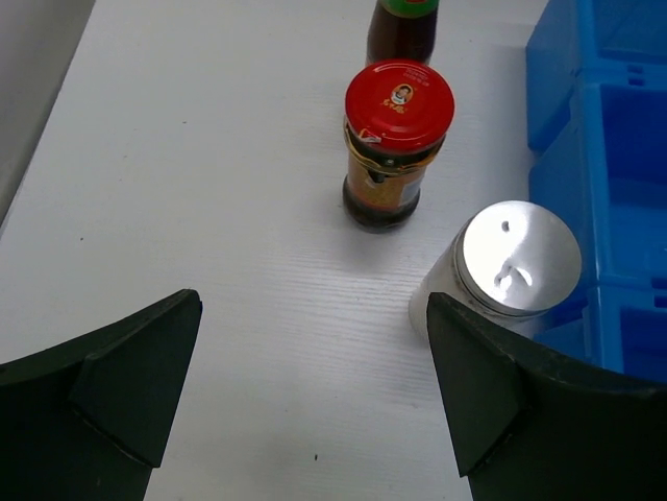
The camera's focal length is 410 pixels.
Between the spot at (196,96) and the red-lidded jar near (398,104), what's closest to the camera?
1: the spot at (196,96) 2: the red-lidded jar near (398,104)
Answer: 2
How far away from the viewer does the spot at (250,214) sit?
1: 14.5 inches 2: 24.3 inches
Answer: 1
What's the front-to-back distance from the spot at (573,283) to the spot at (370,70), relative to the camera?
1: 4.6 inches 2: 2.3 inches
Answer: 2
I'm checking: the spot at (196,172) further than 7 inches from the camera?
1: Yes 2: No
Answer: 1
